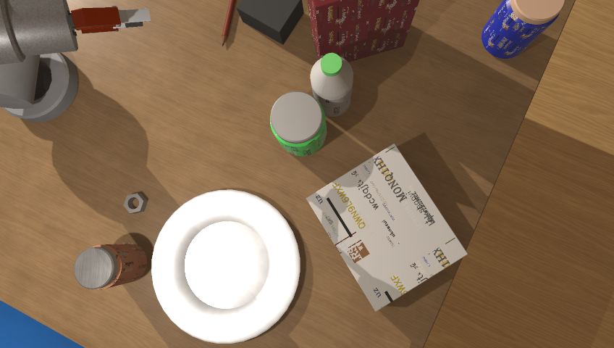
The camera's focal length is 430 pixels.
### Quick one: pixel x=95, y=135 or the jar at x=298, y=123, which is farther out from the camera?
Looks like pixel x=95, y=135.

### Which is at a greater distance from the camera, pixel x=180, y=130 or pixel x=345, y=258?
Pixel x=180, y=130 is the farther one.

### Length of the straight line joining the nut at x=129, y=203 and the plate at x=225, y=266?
I get 20.5 centimetres.

